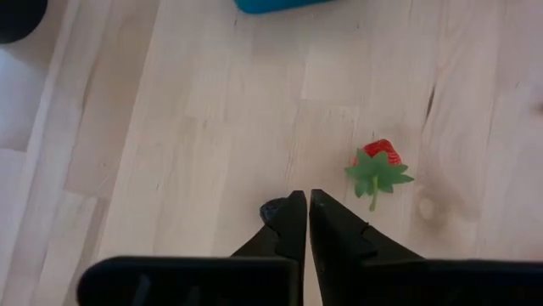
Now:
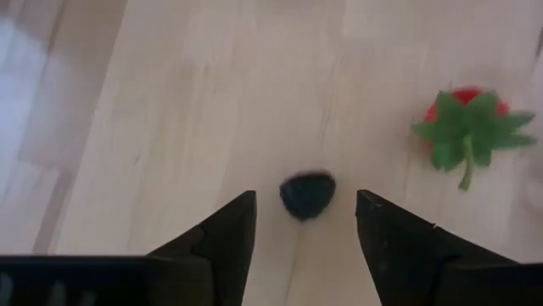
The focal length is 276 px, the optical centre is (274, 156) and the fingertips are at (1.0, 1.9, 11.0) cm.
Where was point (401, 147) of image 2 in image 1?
[341, 179]
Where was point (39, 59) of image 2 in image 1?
[76, 113]
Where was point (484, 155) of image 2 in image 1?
[387, 188]
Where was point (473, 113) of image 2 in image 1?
[376, 163]
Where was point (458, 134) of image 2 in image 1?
[373, 172]
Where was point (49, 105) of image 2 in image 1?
[86, 148]
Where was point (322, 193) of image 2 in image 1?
[288, 211]
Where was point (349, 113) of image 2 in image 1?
[306, 155]
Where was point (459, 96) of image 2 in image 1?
[368, 152]
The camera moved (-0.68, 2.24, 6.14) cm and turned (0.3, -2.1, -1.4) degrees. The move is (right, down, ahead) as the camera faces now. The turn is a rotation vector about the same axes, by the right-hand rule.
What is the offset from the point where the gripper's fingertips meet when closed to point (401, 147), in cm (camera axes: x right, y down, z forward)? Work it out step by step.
Match in image 1: (341, 179)
Lens distortion: small
Without the rotation = (341, 179) rotated by (-0.3, 2.1, 1.4) degrees = (351, 182)
Parallax in x = 351 - 401 = -50 px
Pixels from centre = 351 - 274 = 77 px
Depth = (focal length * move right - pixels from centre * move ahead) / parallax = (276 * (-0.68) - 77 * 6.14) / (-50) = (-187.68 - 472.78) / (-50) = -660.46 / (-50) = 13.2 cm
Right of the camera = (x - centre x) * depth / focal length = (401 - 274) * 13.2 / 276 = 6.1 cm
Down from the camera = (y - centre y) * depth / focal length = (147 - 156) * 13.2 / 276 = -0.4 cm
From the fingertips = (right, down, depth) - fingertips = (6.1, -0.4, 13.2) - (1.0, 1.9, 11.0) = (5.1, -2.3, 2.2) cm
Between the fingers? no
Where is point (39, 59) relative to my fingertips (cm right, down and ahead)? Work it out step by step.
Match in image 1: (76, 113)
Lens distortion: small
Without the rotation = (76, 113) rotated by (-0.3, 2.1, 1.4) degrees = (92, 111)
Parallax in x = 92 - 39 = 53 px
Pixels from centre = 92 - 274 = -182 px
Depth = (focal length * move right - pixels from centre * move ahead) / parallax = (276 * (-0.68) - (-182) * 6.14) / 53 = (-187.68 - (-1117.48)) / 53 = 929.8 / 53 = 17.5 cm
Right of the camera ≈ -15.1 cm
Down from the camera ≈ -6.2 cm
From the fingertips = (right, down, depth) - fingertips = (-15.1, -6.2, 17.5) - (1.0, 1.9, 11.0) = (-16.1, -8.1, 6.5) cm
Between the fingers? no
